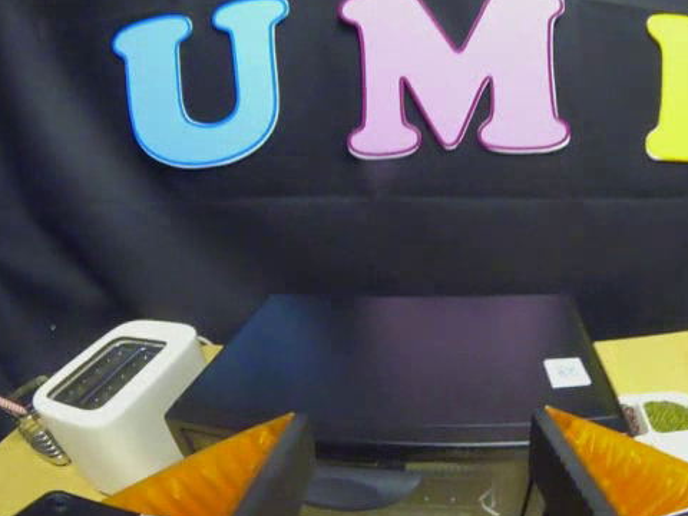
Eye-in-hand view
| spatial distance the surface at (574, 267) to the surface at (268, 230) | 53.8 centimetres |
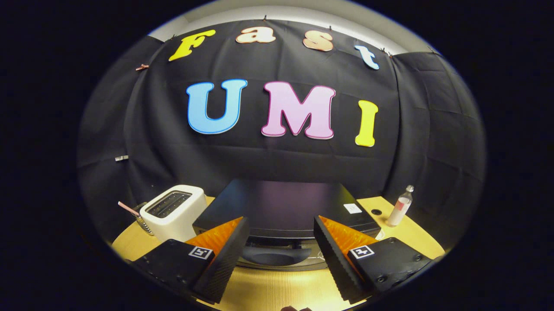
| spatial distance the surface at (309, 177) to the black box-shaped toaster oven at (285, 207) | 49.5 centimetres |
